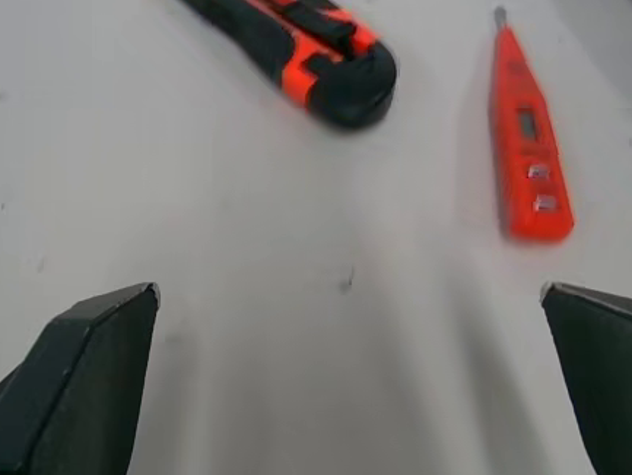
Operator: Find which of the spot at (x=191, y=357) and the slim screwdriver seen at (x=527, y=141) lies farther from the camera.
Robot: the slim screwdriver seen at (x=527, y=141)
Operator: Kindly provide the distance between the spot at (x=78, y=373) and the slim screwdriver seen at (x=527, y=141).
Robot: ~14.2 centimeters
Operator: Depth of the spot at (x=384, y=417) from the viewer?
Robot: ~12.8 centimeters
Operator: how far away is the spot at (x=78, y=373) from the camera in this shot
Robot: ~6.8 centimeters
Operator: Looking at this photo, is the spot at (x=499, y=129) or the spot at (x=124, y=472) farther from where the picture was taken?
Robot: the spot at (x=499, y=129)
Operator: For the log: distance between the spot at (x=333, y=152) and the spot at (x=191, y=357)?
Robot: ~7.5 centimeters
